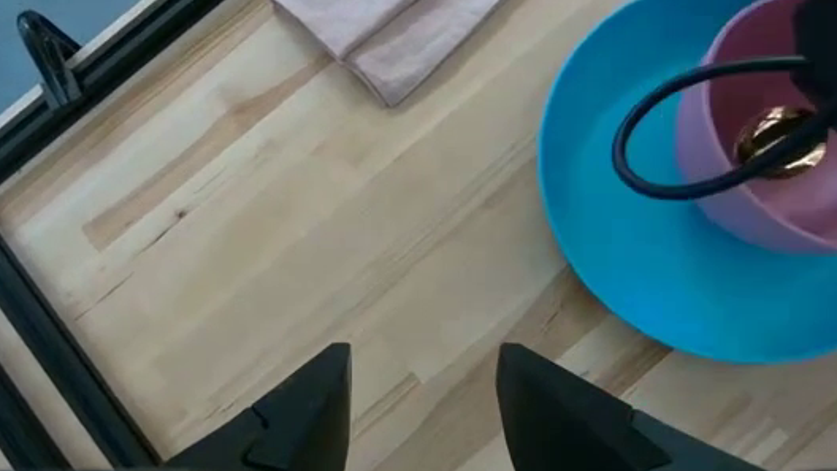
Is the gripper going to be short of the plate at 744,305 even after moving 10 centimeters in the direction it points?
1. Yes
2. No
1
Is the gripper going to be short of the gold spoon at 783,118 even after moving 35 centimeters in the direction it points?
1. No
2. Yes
1
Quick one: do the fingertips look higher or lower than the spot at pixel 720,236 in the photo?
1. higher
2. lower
2
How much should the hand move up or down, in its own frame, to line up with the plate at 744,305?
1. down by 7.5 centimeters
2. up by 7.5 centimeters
1
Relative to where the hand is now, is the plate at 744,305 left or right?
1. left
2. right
2
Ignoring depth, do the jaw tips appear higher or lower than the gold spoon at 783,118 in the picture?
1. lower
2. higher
1
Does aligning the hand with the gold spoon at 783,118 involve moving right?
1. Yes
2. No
1
